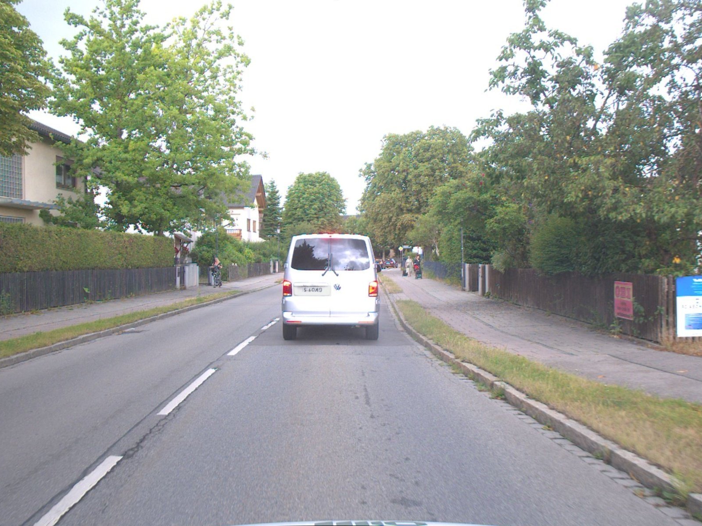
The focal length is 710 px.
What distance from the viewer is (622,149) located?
12.5 metres

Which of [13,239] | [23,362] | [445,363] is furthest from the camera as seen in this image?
[13,239]

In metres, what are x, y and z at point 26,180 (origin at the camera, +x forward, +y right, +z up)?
(28.11, -13.02, 3.15)

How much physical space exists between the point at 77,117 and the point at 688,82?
88.0 feet

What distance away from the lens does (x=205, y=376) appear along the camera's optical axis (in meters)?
9.28

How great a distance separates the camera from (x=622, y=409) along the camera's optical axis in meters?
6.48

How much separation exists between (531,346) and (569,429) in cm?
495

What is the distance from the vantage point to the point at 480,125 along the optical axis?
14.2 m

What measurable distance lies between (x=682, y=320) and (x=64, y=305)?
16.9 meters

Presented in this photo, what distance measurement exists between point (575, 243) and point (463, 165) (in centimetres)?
4834

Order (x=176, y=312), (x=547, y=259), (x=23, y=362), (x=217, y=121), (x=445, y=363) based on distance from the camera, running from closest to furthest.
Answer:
(x=445, y=363) < (x=23, y=362) < (x=547, y=259) < (x=176, y=312) < (x=217, y=121)

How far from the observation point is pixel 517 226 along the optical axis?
19768mm

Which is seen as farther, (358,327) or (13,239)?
(13,239)

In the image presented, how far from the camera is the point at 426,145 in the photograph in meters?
61.8

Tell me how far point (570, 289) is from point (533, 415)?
9.03 m

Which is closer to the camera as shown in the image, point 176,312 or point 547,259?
point 547,259

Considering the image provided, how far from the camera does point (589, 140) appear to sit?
13023 mm

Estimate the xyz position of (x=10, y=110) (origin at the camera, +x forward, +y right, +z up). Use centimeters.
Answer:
(1798, -877, 375)

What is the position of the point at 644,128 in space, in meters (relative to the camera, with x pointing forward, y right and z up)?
(11.47, 4.71, 2.06)

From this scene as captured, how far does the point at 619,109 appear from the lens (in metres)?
12.2

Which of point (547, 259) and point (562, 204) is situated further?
point (547, 259)

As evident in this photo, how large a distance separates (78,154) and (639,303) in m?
23.9

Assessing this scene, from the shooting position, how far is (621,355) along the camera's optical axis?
9.97 metres
